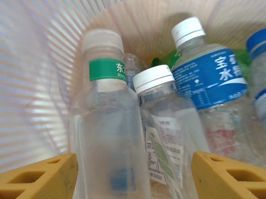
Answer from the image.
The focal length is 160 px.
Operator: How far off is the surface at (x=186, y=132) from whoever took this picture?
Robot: 5.3 inches
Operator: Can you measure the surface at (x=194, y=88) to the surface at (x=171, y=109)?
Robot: 1.4 inches
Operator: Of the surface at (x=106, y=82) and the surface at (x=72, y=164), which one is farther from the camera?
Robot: the surface at (x=106, y=82)
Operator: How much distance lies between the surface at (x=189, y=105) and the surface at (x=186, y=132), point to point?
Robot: 0.9 inches
